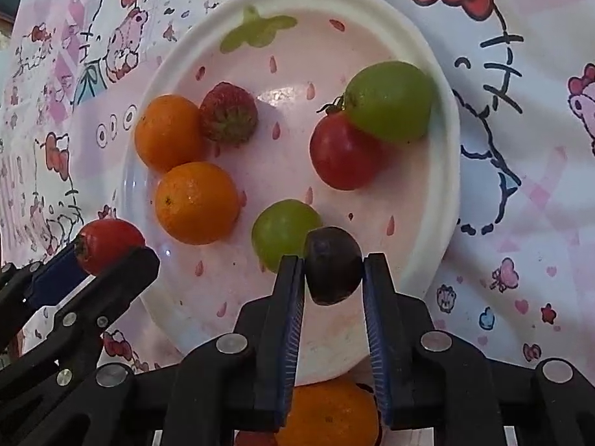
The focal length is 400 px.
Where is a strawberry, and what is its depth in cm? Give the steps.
Position in the image: (227, 107)
Opposite edges: (218, 143), (239, 87)
Apparent span = √((239 - 218)² + (143 - 87)²) = 60 px
Real span ≈ 3.1 cm
Depth = focal length · real span / apparent span = 400 · 3.1 / 60 = 20.7 cm
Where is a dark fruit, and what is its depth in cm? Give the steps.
Position in the image: (332, 251)
Opposite edges: (333, 227), (333, 304)
Apparent span = 304 - 227 = 77 px
Real span ≈ 2.4 cm
Depth = focal length · real span / apparent span = 400 · 2.4 / 77 = 12.5 cm
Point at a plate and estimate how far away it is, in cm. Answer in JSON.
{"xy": [295, 63], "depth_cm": 20.4}
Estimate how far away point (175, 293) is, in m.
0.202
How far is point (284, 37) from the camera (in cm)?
20.4
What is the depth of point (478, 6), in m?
0.148
